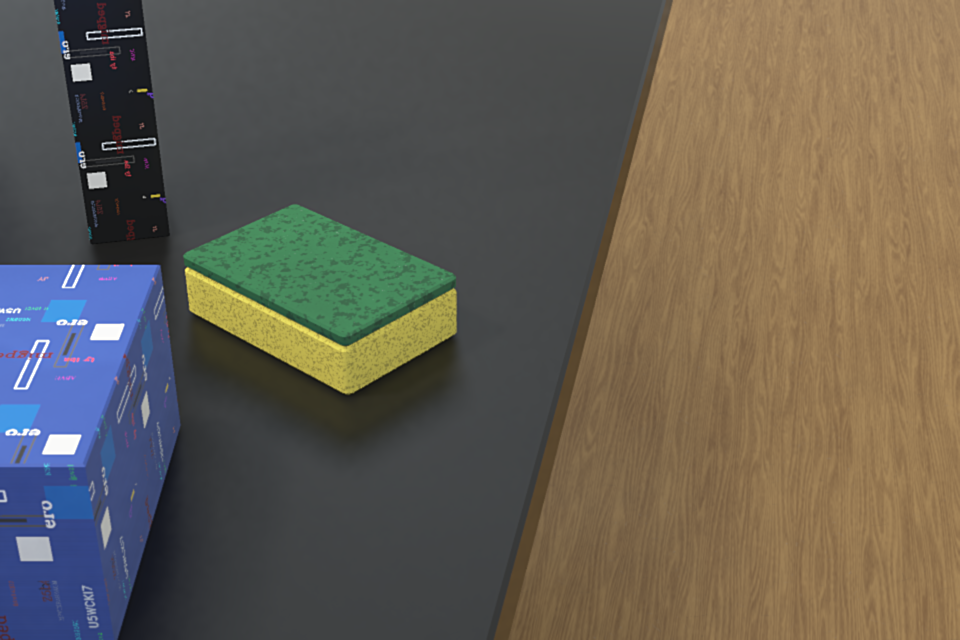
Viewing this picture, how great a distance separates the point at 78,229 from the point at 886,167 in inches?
69.34

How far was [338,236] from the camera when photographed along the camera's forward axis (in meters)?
0.668

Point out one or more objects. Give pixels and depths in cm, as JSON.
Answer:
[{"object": "sponge", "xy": [322, 296], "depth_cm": 62.3}]

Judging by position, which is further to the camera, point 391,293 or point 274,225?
point 274,225

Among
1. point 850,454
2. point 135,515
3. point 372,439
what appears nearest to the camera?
point 135,515

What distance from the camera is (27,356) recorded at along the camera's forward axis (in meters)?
0.503

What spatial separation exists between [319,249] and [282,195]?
121 mm

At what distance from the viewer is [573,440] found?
1687mm

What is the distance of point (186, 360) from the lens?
63.7cm

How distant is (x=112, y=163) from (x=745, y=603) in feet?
3.048

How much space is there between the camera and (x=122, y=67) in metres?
0.684

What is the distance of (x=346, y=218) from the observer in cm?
74.8

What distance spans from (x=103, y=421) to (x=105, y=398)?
1.1 cm

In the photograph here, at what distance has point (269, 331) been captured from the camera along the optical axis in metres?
0.631

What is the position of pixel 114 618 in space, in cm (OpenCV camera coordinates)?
(-11.7, 9.6, 48.8)

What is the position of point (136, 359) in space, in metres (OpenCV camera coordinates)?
(-0.117, 0.014, 0.519)

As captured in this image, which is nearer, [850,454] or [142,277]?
[142,277]

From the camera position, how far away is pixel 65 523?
46.3 centimetres
